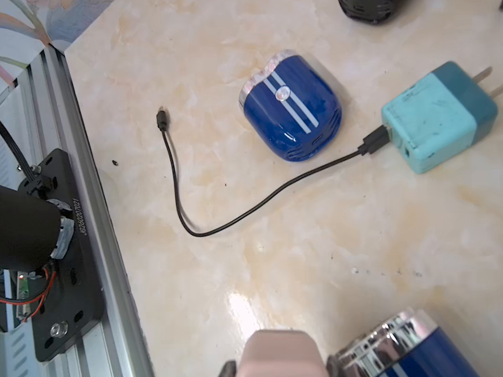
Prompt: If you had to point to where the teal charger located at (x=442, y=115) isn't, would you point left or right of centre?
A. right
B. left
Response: B.

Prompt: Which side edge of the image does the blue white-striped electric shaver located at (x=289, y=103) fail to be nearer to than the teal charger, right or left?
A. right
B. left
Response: A.

